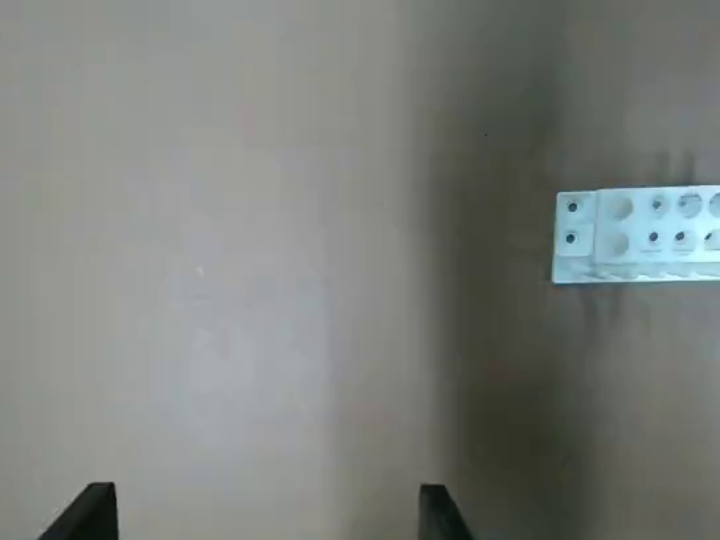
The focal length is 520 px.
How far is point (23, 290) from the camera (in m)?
0.622
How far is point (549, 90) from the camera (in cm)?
53.5
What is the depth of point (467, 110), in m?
0.545
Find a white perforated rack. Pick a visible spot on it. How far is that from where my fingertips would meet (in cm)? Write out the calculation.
Where the fingertips would meet: pixel (271, 491), depth ≈ 15.6 cm
White perforated rack: pixel (635, 234), depth ≈ 51.7 cm
Ahead = object depth - fingertip depth = 51.7 - 15.6 = 36.1 cm
Right of the fingertips ≈ 35.1 cm
Down from the fingertips ≈ -14.2 cm
Distance = √(ahead² + right² + down²) = √(36.1² + 35.1² + (-14.2)²) = 52.3 cm
